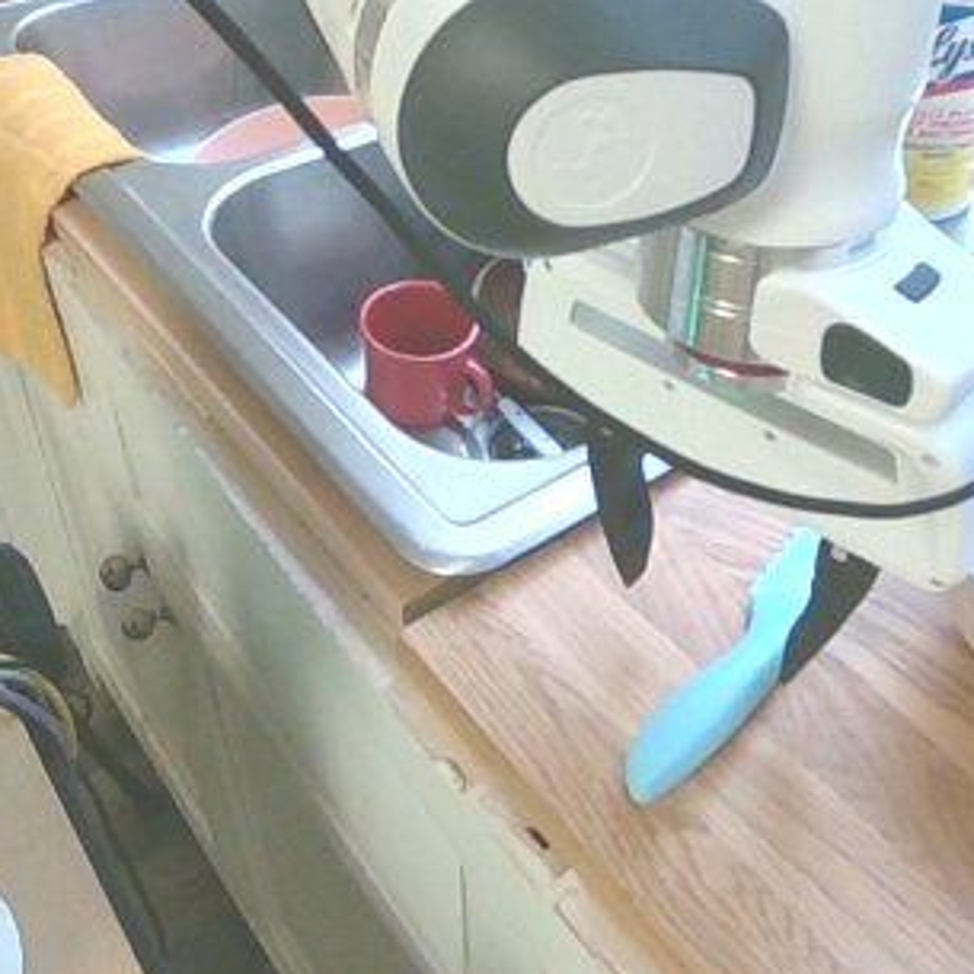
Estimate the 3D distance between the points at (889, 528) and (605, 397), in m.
0.126
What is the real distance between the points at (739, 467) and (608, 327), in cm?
7.4
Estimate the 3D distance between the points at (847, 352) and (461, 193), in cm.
13.9
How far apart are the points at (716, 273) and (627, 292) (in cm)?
7.3
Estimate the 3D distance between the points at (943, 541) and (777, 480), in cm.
6.6
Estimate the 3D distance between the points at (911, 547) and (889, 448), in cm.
3.7
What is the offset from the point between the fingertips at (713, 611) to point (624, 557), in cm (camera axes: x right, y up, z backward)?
-3.8, 2.2, -0.9
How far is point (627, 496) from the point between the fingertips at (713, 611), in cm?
6.6
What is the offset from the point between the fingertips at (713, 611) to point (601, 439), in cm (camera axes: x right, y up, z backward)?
-5.0, 7.7, 1.7
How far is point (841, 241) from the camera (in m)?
0.396
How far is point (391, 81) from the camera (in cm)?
34.0
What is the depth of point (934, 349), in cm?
38.8
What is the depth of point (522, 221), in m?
0.339
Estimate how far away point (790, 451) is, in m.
0.452
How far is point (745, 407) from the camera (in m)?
0.458
